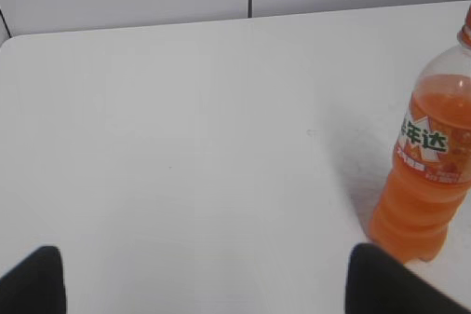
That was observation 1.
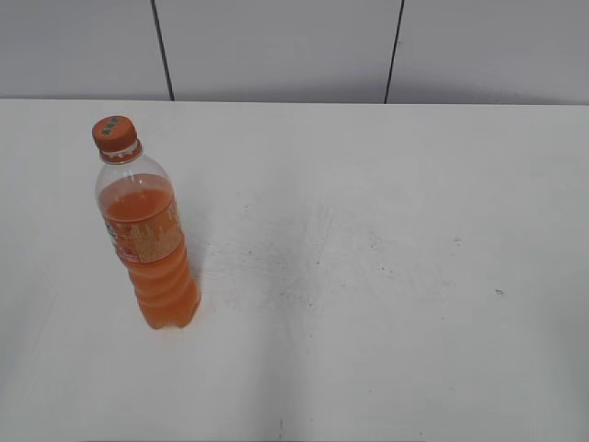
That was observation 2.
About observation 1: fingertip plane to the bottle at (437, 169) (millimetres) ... 210
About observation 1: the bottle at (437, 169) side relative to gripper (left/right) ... right
